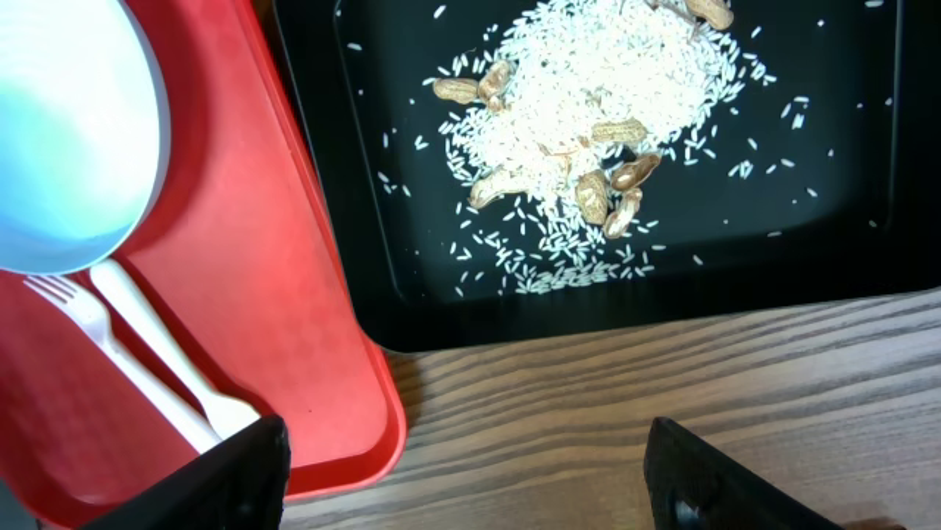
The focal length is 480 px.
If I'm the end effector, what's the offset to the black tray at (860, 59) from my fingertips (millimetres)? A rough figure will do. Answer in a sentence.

Head 172 millimetres right, 67 millimetres up and 155 millimetres forward.

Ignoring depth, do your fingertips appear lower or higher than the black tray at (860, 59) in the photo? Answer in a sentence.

The fingertips are lower in the photo.

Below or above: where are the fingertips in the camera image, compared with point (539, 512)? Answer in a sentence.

The fingertips appear above point (539, 512) in the camera image.

